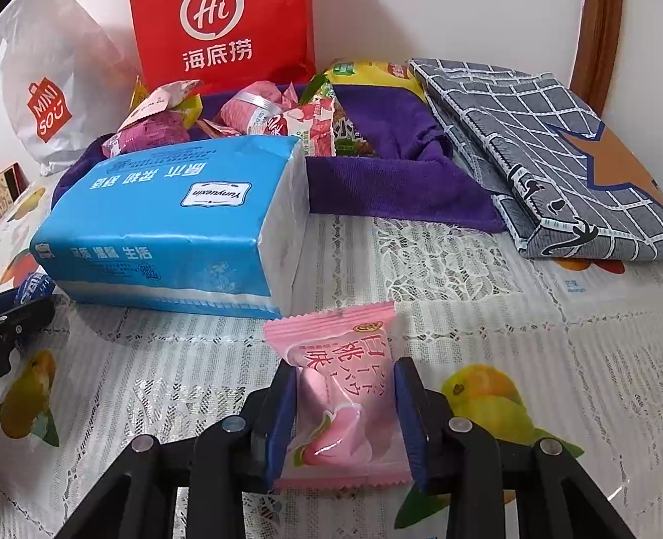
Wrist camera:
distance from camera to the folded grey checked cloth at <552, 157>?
22.3 cm.
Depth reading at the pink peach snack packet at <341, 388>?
9.9 cm.
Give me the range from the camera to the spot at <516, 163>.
16.6 cm.
